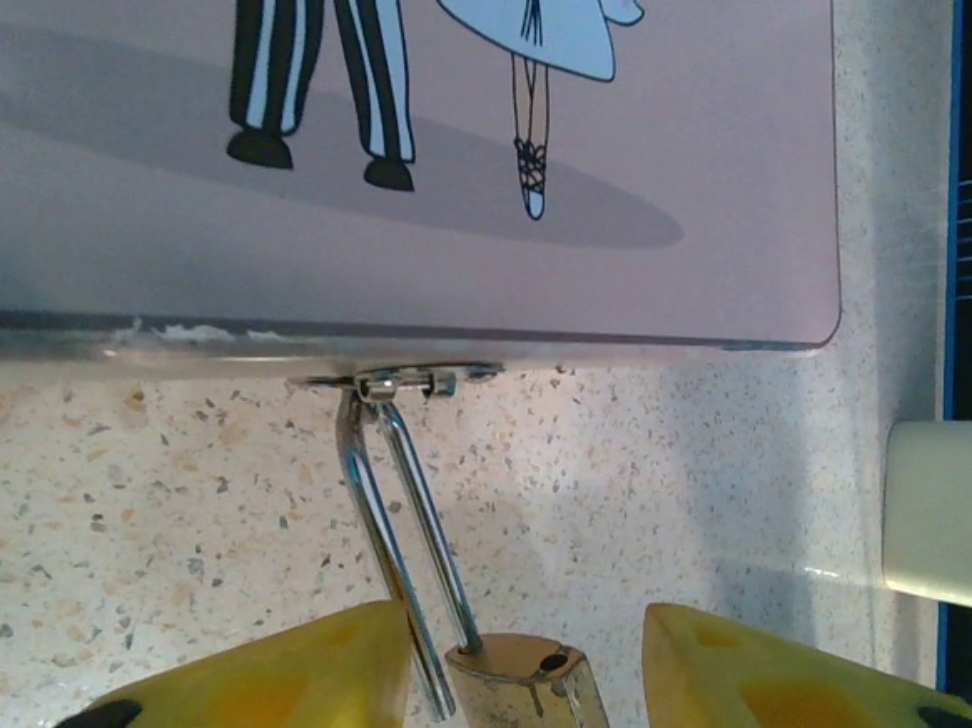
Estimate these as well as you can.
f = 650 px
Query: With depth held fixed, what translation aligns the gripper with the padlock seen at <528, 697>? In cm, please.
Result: right: 0.1 centimetres and down: 1.7 centimetres
